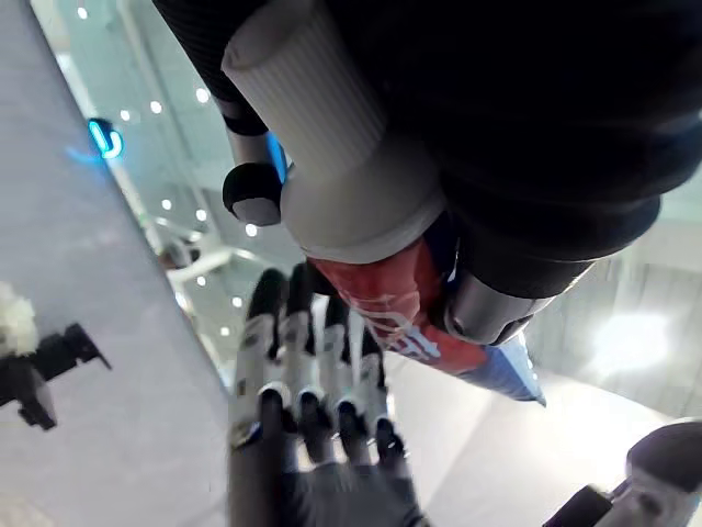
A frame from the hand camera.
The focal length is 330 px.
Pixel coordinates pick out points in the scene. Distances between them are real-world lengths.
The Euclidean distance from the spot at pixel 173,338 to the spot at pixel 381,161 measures 0.549 m.
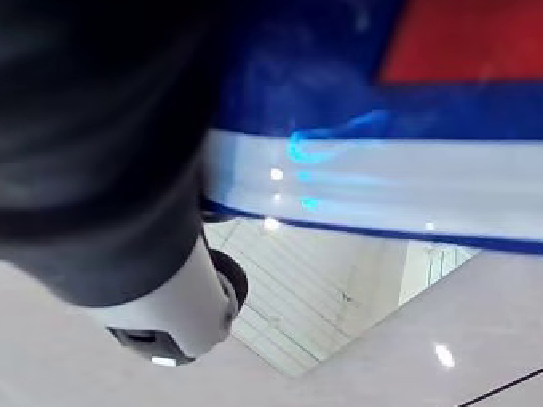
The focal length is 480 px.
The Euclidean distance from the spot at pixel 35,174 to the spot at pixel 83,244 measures 0.015 m.
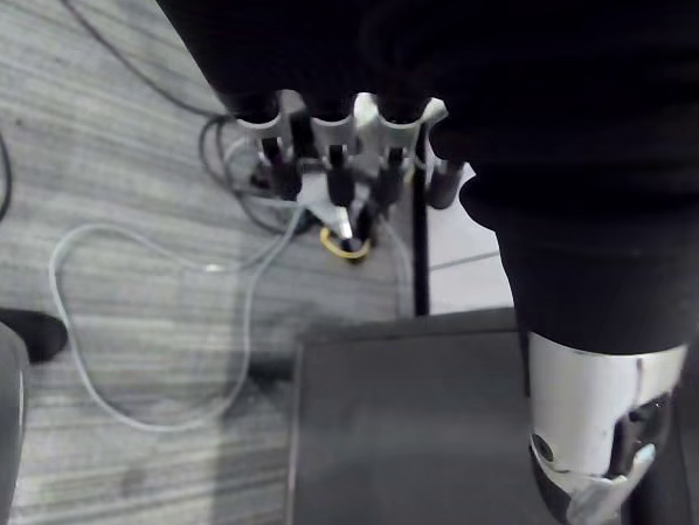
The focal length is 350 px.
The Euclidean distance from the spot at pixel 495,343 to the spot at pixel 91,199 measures 0.625 m.
